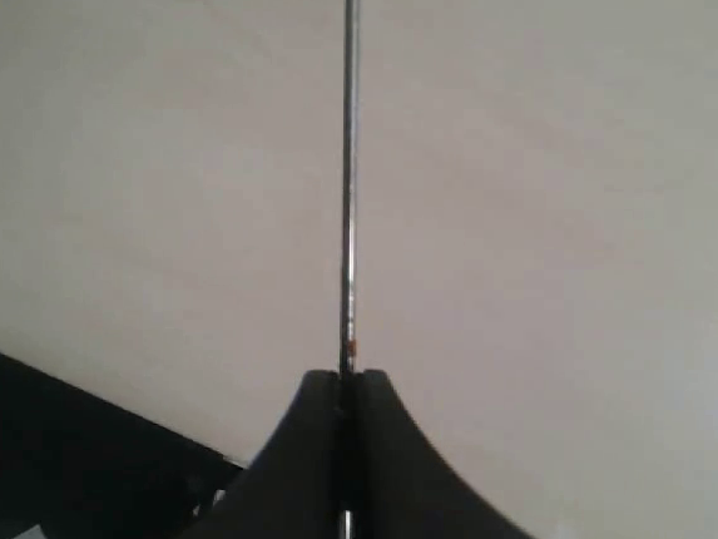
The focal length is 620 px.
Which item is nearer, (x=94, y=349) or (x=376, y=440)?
(x=376, y=440)

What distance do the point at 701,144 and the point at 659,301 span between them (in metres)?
0.067

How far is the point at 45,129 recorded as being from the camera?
273 mm

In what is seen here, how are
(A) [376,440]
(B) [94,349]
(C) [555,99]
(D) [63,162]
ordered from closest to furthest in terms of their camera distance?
(A) [376,440]
(C) [555,99]
(D) [63,162]
(B) [94,349]

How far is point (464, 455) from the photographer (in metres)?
0.295

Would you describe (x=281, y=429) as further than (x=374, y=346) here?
No

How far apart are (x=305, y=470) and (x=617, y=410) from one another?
240 mm

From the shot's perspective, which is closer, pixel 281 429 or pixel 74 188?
pixel 281 429

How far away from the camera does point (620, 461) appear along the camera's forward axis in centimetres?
29.0

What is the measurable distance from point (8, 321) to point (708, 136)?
324 mm

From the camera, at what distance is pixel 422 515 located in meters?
0.072

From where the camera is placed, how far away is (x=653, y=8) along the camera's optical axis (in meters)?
0.246

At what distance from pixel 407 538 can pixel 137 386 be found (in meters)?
0.261

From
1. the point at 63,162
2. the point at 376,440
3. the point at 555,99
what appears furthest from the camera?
the point at 63,162

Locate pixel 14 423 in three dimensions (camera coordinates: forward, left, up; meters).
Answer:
(0.342, 0.190, -0.084)

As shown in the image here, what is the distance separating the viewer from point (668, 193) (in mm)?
262

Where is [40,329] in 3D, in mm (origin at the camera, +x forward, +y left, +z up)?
(298, 154, -29)

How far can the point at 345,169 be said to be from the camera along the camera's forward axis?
0.266 metres

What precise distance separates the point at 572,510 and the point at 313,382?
0.234 metres

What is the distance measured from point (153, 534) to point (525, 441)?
0.236 m

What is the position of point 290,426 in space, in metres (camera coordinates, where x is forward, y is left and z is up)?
(0.094, 0.010, -0.024)

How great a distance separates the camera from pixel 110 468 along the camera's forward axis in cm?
35.3

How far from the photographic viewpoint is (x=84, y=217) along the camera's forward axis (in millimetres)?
282
